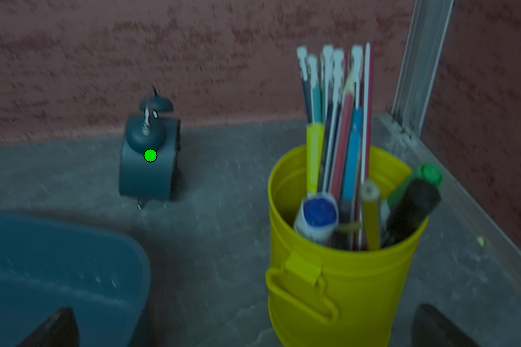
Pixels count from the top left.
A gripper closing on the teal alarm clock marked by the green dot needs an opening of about 0.054 m.
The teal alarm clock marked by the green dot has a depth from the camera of 0.328 m.
